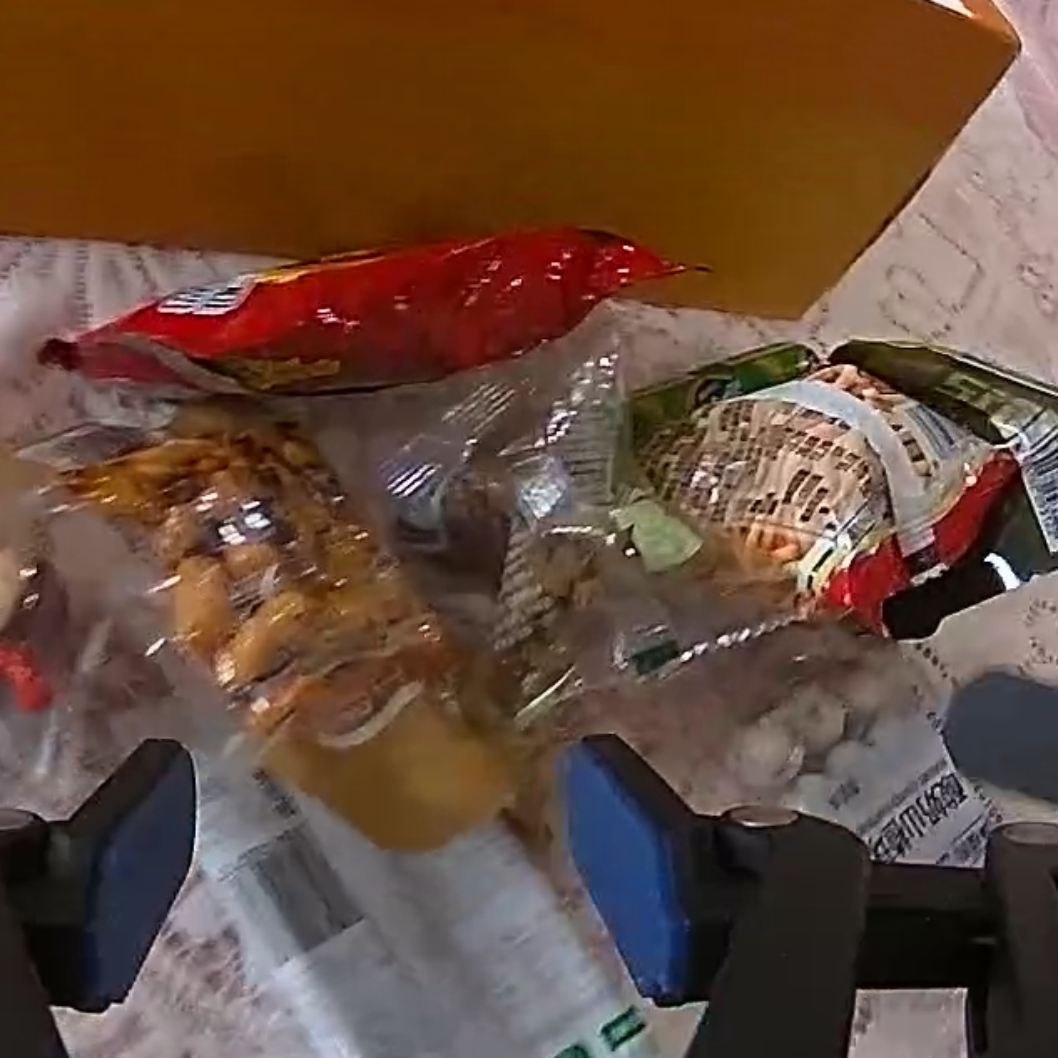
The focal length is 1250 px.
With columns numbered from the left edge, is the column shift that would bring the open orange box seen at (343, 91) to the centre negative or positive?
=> positive
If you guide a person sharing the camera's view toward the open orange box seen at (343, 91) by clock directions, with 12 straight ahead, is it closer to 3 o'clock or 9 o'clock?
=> 9 o'clock
